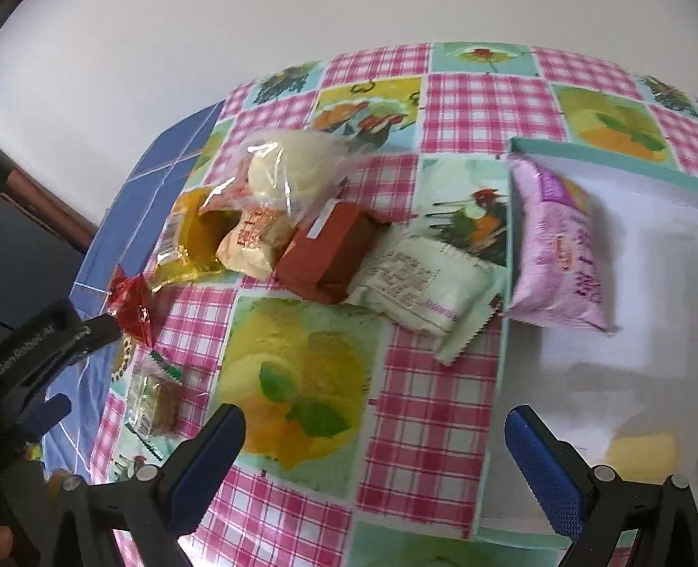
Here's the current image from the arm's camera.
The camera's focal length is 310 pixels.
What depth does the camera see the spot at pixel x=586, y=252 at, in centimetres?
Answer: 11.4
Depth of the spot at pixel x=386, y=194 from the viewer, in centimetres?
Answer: 22.3
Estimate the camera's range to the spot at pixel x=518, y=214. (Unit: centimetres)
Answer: 15.2
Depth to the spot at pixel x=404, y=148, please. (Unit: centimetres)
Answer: 23.6
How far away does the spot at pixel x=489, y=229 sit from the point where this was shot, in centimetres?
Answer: 18.3
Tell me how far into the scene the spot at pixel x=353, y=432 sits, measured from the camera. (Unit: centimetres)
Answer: 15.7
